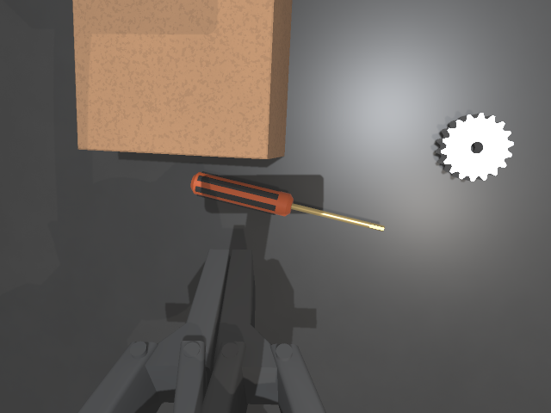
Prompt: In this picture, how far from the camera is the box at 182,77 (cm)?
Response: 20.3 centimetres

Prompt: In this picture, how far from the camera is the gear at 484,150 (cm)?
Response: 24.1 centimetres

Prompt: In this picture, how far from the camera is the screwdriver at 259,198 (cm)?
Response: 26.4 centimetres

